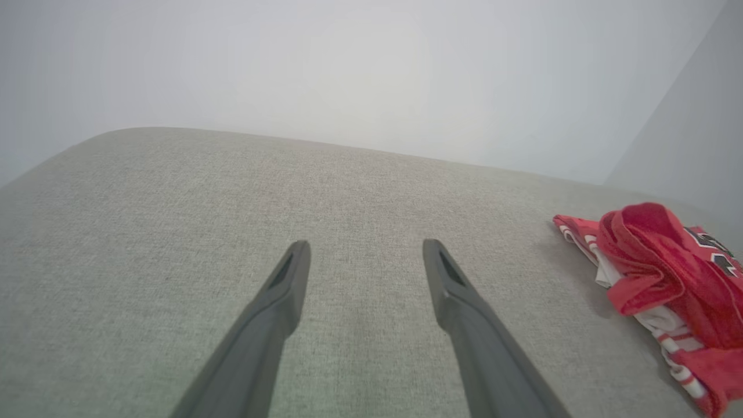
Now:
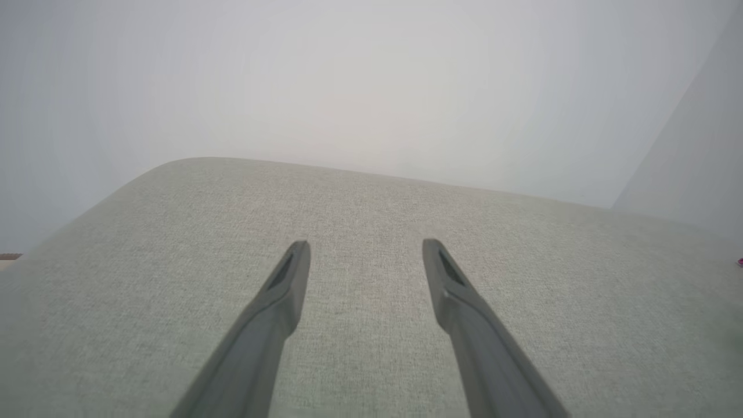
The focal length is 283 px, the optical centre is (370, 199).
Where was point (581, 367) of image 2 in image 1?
[594, 385]
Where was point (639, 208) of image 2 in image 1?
[629, 184]
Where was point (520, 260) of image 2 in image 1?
[516, 248]
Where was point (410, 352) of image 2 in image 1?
[378, 380]
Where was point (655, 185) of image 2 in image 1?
[647, 161]
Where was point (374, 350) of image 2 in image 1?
[329, 381]
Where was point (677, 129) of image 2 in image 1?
[675, 100]
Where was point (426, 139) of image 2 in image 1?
[408, 107]
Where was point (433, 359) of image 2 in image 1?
[410, 388]
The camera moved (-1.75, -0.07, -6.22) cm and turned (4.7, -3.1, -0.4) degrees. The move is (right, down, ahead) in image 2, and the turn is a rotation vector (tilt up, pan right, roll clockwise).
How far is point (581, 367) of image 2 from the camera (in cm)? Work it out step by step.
Same point in image 1: (594, 385)
Lens distortion: too large to triangulate
Depth by eye ≈ 21.3 cm
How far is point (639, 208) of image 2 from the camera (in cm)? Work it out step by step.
Same point in image 1: (629, 184)
Lens distortion: too large to triangulate
Depth by eye ≈ 73.6 cm
